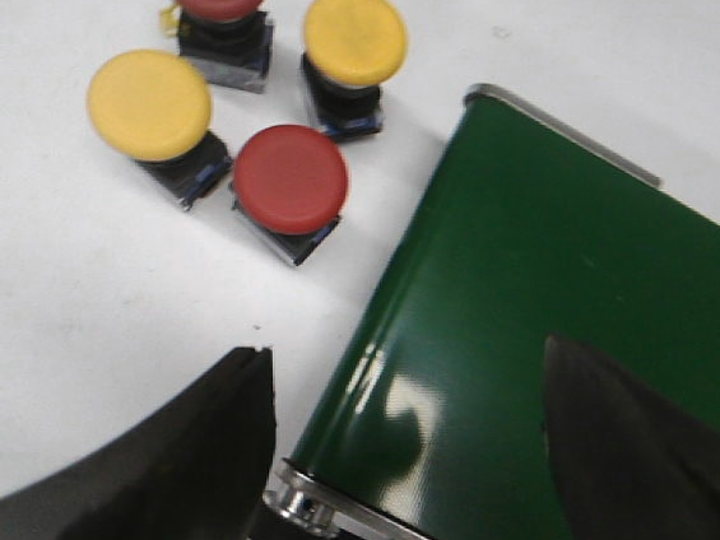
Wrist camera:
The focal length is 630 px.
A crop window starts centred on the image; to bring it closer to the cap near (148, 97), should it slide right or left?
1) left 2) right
1
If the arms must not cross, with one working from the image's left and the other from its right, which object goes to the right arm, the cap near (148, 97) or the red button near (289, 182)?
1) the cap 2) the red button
2
